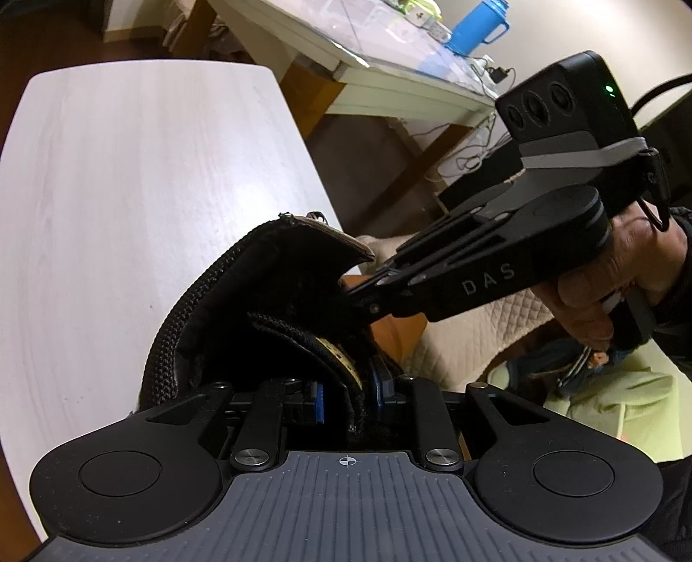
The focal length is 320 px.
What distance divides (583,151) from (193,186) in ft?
1.060

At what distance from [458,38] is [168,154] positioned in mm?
1231

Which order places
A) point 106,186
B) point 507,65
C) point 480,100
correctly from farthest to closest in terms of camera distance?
point 507,65, point 480,100, point 106,186

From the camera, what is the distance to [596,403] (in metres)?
1.194

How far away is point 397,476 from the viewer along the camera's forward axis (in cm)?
5.2

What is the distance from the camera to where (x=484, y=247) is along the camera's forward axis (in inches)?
5.26

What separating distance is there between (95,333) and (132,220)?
108mm

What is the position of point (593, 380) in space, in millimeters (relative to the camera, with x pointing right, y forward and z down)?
(1220, 1210, 467)

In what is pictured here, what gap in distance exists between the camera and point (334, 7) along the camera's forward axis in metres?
0.537

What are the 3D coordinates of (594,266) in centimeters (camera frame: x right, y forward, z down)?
(12.3, 12.6, -1.0)

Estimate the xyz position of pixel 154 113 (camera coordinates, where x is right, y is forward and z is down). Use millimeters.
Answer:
(-226, 294, -204)

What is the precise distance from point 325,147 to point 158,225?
135.2 cm

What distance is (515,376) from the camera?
1371mm

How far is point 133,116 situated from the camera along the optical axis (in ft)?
0.911

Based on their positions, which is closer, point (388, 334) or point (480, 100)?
point (388, 334)

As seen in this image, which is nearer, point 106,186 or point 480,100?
point 106,186

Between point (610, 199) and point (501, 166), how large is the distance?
133.0cm

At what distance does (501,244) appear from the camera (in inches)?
4.92

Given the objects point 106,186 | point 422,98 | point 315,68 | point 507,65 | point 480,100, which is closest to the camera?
point 106,186

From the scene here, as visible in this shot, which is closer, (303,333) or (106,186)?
(303,333)

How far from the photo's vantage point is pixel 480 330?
81.1cm

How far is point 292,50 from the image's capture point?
1.511 ft

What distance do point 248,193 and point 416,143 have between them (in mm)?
1701
